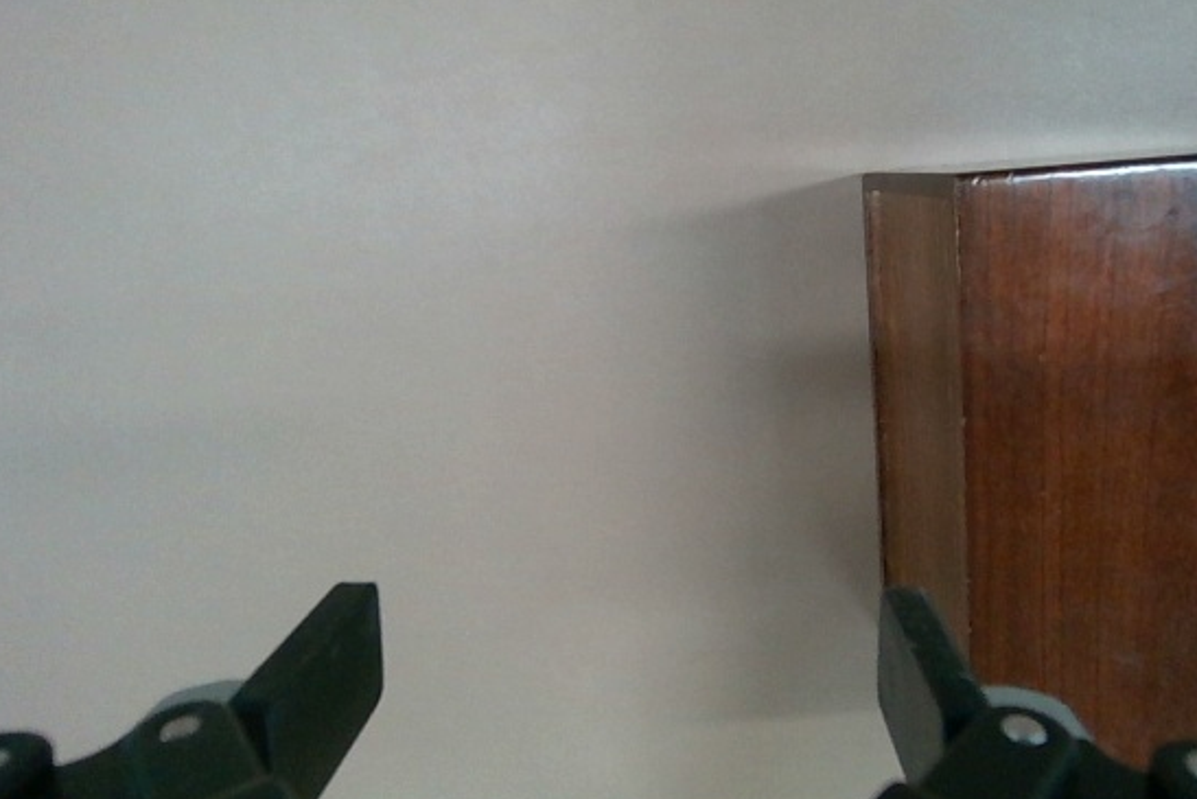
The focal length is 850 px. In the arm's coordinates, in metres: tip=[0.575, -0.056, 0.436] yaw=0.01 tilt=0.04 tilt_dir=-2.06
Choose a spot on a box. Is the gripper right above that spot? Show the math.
Box: at (1136, 458)
Where the gripper would land: (681, 321)
Gap right in the image: about 0.218 m
Gap up in the image: about -0.039 m
Image right, in the arm's axes = (cos(yaw), sin(yaw)) = (cos(0.01), sin(0.01)) = (1.000, 0.010)
Image up, in the arm's axes = (-sin(yaw), cos(yaw)) = (-0.010, 1.000)
Move = gap right * image right + gap up * image up = 0.218 * (1.000, 0.010) + (-0.039) * (-0.010, 1.000) = (0.218, -0.037) m
Goal = tip + move = (0.575, -0.056) + (0.218, -0.037) = (0.793, -0.093) m
Length of the move = sqrt(0.218^2 + (-0.037)^2) = 0.221 m
Lined up (within 0.02 m)? 0.221 >= 0.02, so no
